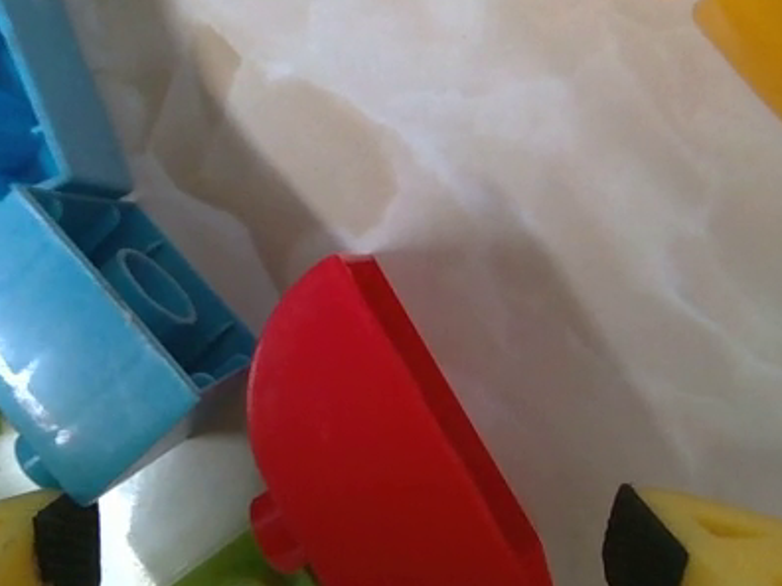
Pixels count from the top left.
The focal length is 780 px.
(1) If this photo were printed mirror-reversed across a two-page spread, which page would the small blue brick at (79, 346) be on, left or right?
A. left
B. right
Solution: B. right
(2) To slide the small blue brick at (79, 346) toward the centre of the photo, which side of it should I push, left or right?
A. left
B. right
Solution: A. left
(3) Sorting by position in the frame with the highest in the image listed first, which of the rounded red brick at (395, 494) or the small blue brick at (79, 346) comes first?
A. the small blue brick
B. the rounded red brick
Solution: A. the small blue brick
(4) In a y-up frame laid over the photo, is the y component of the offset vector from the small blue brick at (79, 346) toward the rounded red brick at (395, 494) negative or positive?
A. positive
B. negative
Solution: B. negative
